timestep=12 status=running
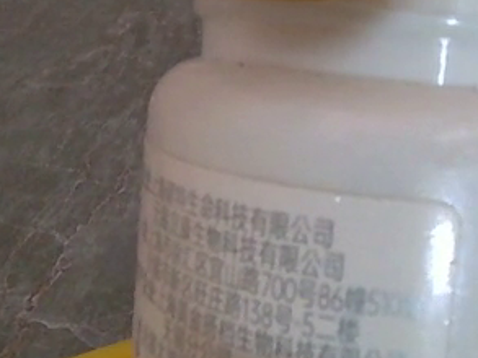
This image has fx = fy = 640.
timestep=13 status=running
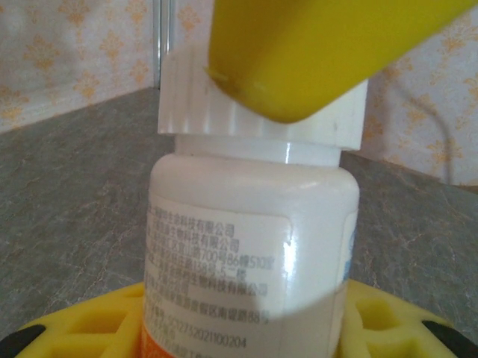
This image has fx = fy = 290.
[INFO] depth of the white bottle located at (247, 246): 5.3 cm
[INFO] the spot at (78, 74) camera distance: 52.5 cm
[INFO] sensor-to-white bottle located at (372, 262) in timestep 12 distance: 4.9 cm
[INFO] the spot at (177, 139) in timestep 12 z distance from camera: 5.7 cm
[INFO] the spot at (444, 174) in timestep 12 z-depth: 4.8 cm
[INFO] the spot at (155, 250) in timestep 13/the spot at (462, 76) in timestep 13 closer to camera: The spot at (155, 250) in timestep 13
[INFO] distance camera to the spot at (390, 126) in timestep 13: 56.1 cm
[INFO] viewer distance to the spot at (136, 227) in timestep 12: 25.4 cm
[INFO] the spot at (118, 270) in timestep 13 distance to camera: 26.9 cm
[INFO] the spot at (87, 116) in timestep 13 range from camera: 52.3 cm
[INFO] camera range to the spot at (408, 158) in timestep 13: 57.3 cm
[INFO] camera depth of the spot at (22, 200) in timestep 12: 27.2 cm
